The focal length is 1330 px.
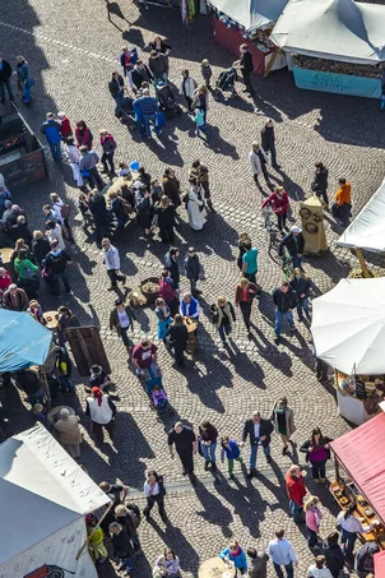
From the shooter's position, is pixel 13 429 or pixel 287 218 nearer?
pixel 13 429

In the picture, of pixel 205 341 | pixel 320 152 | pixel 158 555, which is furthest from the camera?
pixel 320 152

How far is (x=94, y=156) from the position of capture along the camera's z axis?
30957 mm

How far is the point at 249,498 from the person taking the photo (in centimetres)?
2351

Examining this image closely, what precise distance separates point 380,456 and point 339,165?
10564mm

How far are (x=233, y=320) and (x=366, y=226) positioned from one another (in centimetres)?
330

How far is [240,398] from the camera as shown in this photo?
25.5 metres

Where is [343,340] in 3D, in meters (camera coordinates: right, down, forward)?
(2.75, 0.93, 24.38)

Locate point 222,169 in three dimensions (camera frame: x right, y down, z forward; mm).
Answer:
(714, -2856, 31750)

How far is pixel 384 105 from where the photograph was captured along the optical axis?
3306 cm

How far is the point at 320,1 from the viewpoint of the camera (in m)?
33.8

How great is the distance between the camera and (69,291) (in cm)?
2846

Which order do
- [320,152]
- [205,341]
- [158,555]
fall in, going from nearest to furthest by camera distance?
[158,555] < [205,341] < [320,152]

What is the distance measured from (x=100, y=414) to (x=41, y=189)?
894 cm

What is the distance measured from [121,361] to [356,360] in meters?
5.06

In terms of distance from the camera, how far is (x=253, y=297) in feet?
87.7

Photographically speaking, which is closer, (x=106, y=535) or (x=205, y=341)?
(x=106, y=535)

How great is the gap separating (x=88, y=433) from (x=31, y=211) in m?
7.64

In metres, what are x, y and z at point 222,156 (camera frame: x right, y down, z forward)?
(0.72, -3.20, 32.20)

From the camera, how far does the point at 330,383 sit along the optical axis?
25709 millimetres

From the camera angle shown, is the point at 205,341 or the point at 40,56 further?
the point at 40,56

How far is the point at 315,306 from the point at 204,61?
10889 millimetres

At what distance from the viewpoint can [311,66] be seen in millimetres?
33886
